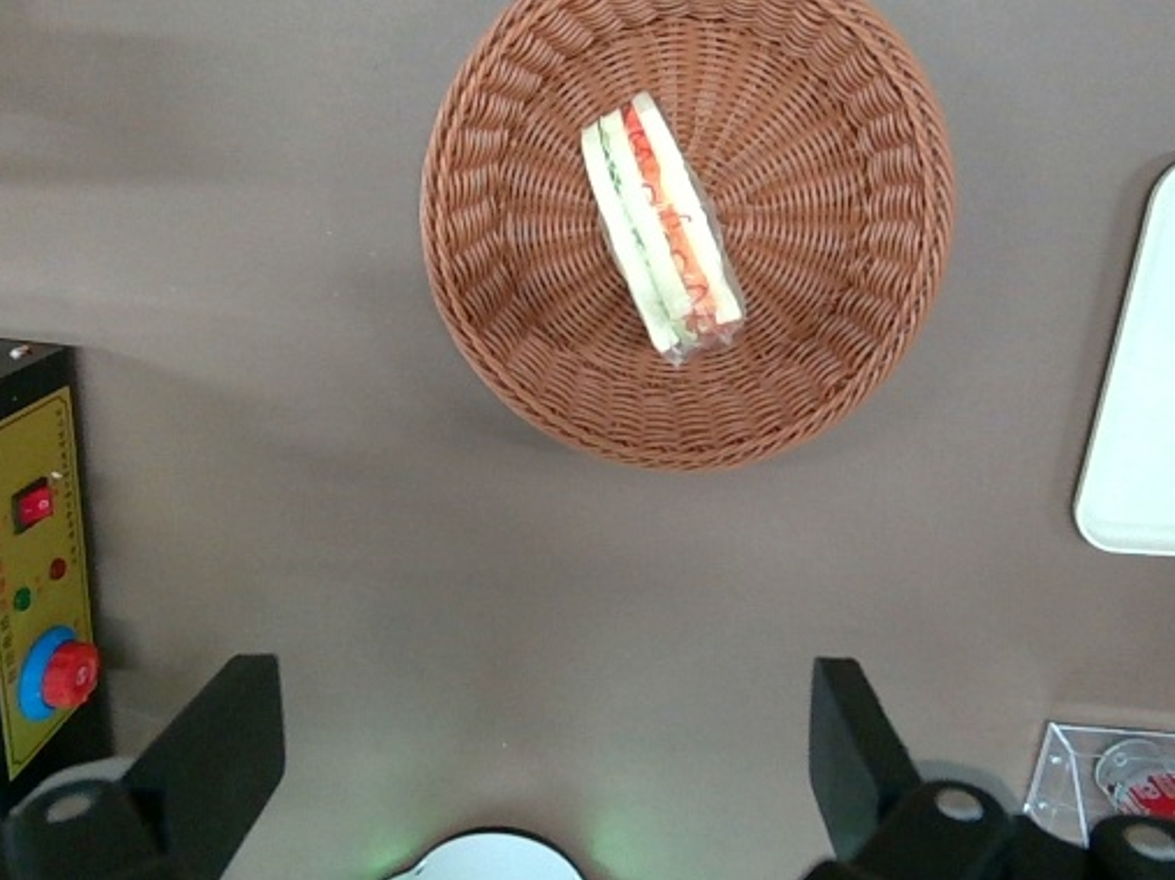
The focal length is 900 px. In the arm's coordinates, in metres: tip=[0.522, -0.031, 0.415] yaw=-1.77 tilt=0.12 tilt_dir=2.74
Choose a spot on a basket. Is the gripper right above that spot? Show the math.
Basket: at (847, 299)
Where the gripper would land: (612, 284)
Offset right in the picture ~ 0.143 m
Offset up in the picture ~ -0.010 m
Picture right, in the arm's axes = (cos(yaw), sin(yaw)) = (cos(-1.77), sin(-1.77)) = (-0.198, -0.980)
Picture up, in the arm's axes = (-sin(yaw), cos(yaw)) = (0.980, -0.198)
Move = offset right * picture right + offset up * picture up = 0.143 * (-0.198, -0.980) + (-0.010) * (0.980, -0.198) = (-0.038, -0.138) m
New position = tip + move = (0.522, -0.031) + (-0.038, -0.138) = (0.484, -0.169) m
Distance to move = sqrt((-0.038)**2 + (-0.138)**2) = 0.143 m
Lined up (within 0.02 m)? 0.143 >= 0.02, so no
